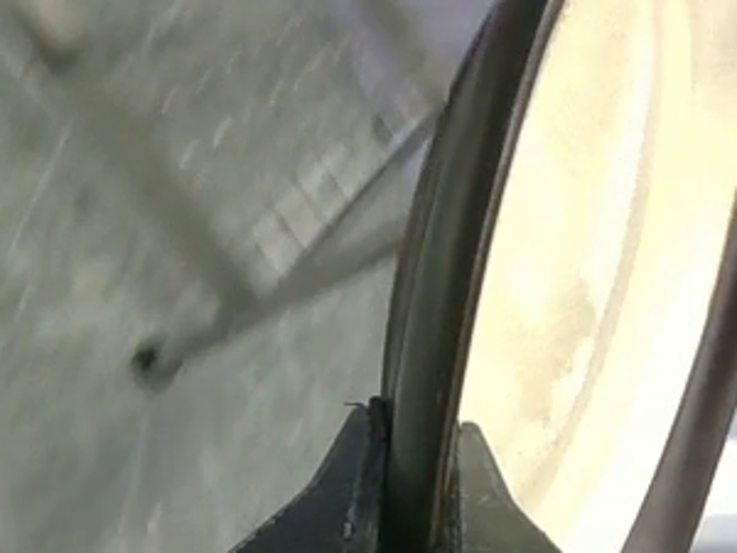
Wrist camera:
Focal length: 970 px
(1) Tell me how far into the scene the spot at (121, 323) sits, measured from the camera. Reply in plain English.
Solution: The photo places the spot at (121, 323) at a depth of 50.1 cm.
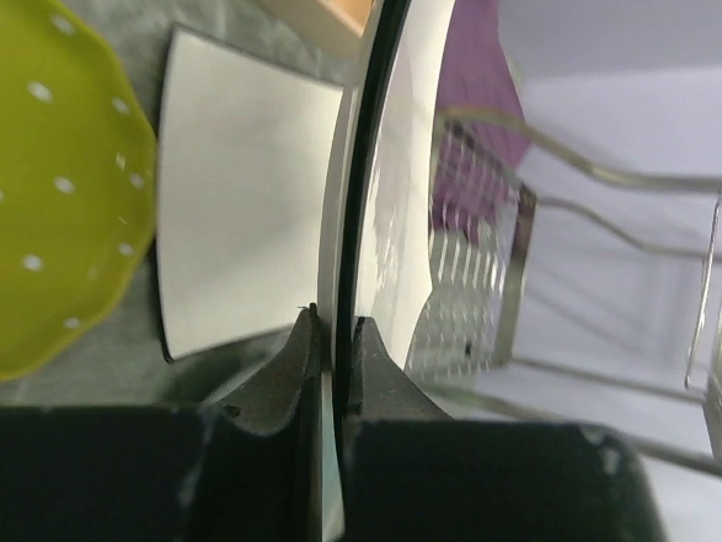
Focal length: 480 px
(2) Tell me how far into the scene the spot at (610, 0) sits, measured from the camera. Reply in plain English.
Solution: The photo places the spot at (610, 0) at a depth of 60.8 cm.
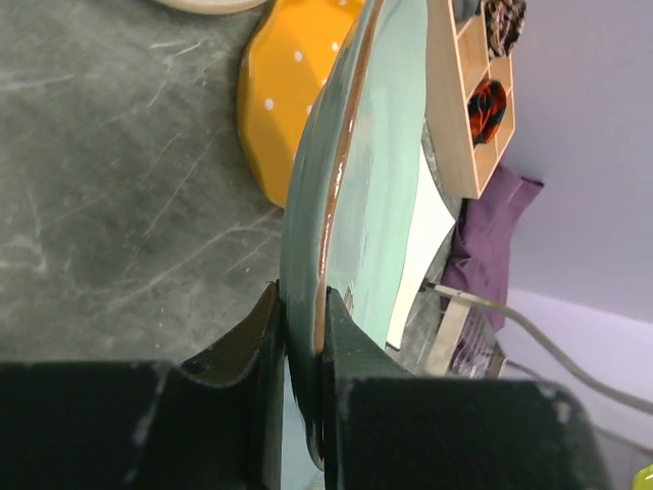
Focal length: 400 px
(3) Tell me how far into the scene the spot at (209, 291) sits, measured from the camera. Reply in plain English.
Solution: The photo places the spot at (209, 291) at a depth of 30.4 cm.
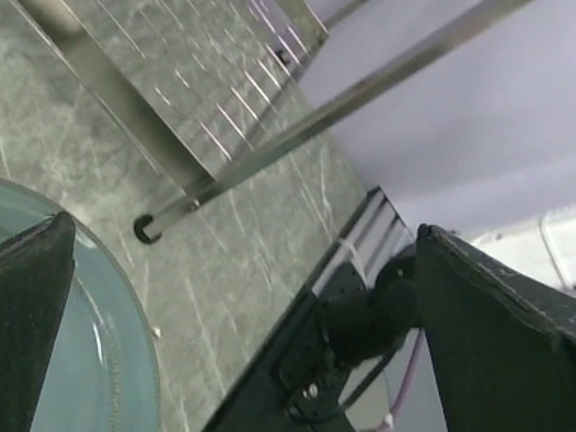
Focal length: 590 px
(4) Tell me how far into the scene the spot at (205, 228) sits, measured from the camera. Reply in plain English.
Solution: The photo places the spot at (205, 228) at a depth of 51.5 cm.
